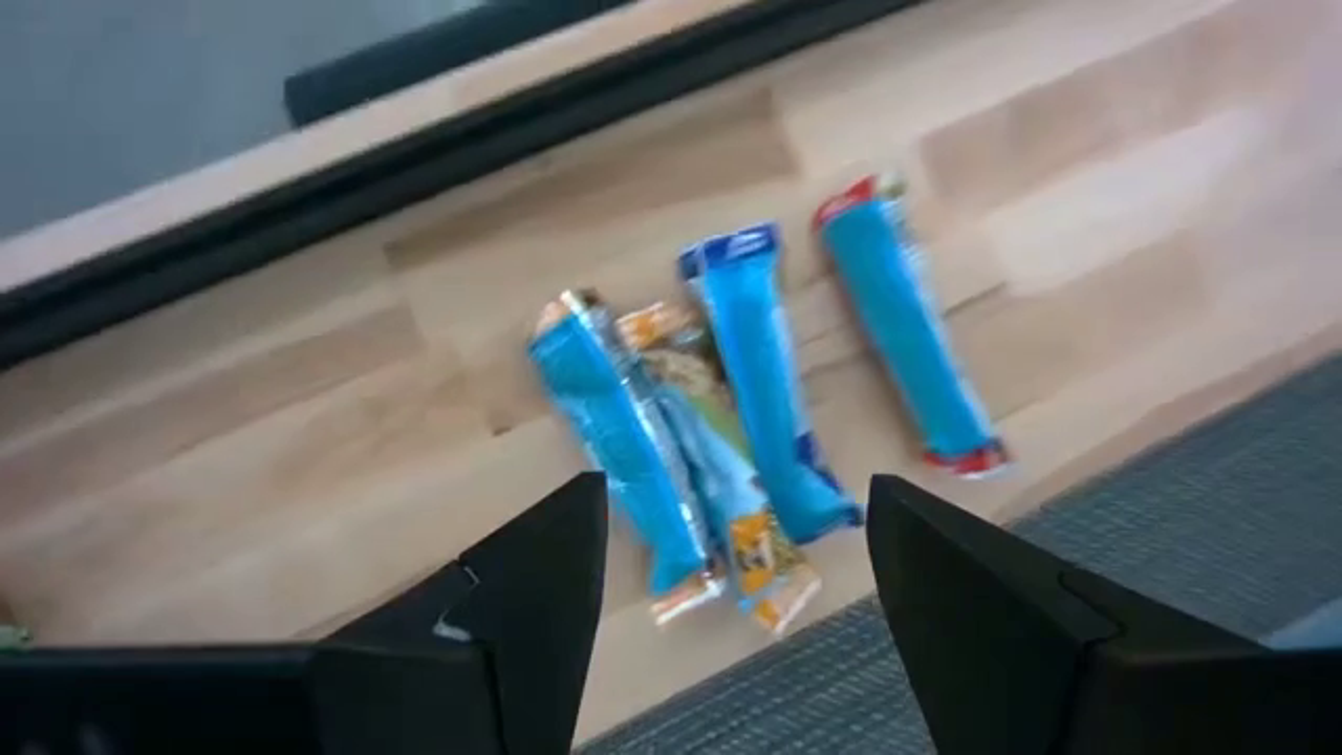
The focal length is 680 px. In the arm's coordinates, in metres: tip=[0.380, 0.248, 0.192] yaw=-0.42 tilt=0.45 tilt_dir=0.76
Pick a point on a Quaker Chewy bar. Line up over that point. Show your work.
Quaker Chewy bar: pixel (860, 219)
Where the gripper would land: (632, 458)
Offset right in the image ≈ 0.090 m
Offset up in the image ≈ 0.095 m
Image right, in the arm's axes = (cos(yaw), sin(yaw)) = (cos(-0.42), sin(-0.42)) = (0.913, -0.408)
Image up, in the arm's axes = (-sin(yaw), cos(yaw)) = (0.408, 0.913)
Move = offset right × image right + offset up × image up = 0.090 × (0.913, -0.408) + 0.095 × (0.408, 0.913) = (0.121, 0.050) m
New position = tip + move = (0.380, 0.248) + (0.121, 0.050) = (0.501, 0.298) m
Distance to move = √(0.121² + 0.050²) = 0.131 m
Lined up before moving (within 0.02 m)? 0.131 ≥ 0.02, so no
